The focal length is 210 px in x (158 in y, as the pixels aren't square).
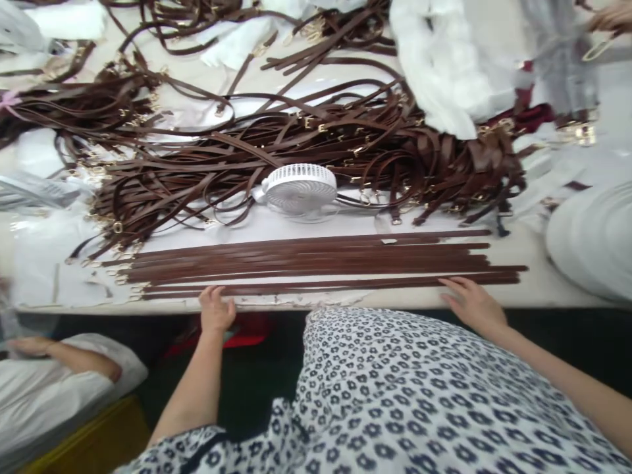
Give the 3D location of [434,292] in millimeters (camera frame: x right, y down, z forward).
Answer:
(296, 190, 579)

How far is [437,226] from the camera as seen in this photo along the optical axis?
0.616m

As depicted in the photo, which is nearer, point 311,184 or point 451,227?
point 311,184

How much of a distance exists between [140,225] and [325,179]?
63.3 cm

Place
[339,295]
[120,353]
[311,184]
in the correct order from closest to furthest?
[311,184] < [339,295] < [120,353]

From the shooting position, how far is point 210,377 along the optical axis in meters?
0.348

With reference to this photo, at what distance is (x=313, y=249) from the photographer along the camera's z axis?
604mm

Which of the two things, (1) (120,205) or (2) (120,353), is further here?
(2) (120,353)

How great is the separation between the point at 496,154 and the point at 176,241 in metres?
0.916

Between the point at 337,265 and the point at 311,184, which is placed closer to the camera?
the point at 311,184

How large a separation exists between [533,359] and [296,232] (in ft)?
1.757

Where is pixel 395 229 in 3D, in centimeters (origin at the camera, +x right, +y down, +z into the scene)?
(21.3, -2.7, 61.3)

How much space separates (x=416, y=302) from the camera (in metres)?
0.590

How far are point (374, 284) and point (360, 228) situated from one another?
21.3 centimetres

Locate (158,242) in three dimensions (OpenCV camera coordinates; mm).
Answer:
(-527, 26, 626)

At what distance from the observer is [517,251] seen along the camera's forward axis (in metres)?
0.615

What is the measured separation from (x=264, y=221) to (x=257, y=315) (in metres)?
0.558

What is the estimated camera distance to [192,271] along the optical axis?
1.956ft

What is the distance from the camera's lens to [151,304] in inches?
23.04

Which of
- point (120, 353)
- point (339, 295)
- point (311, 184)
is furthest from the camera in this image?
point (120, 353)

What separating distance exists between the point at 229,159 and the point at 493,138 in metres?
0.672

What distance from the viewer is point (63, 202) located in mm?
524

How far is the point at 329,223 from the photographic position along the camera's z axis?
623 mm
